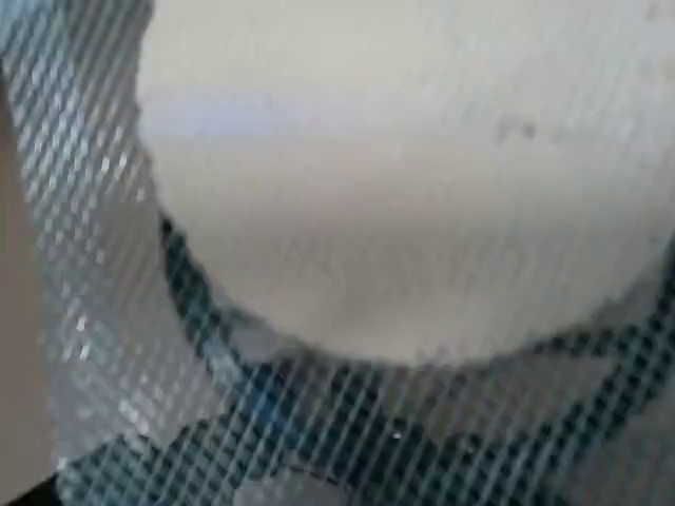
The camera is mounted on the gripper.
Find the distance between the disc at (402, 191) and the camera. Around 0.057 metres.
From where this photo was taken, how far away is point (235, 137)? It's 0.060 metres away.
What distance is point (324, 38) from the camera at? Point (324, 38) sits about 0.060 metres away.
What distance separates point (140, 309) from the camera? The depth is 0.061 metres.
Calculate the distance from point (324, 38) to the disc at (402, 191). roughly 0.026 metres
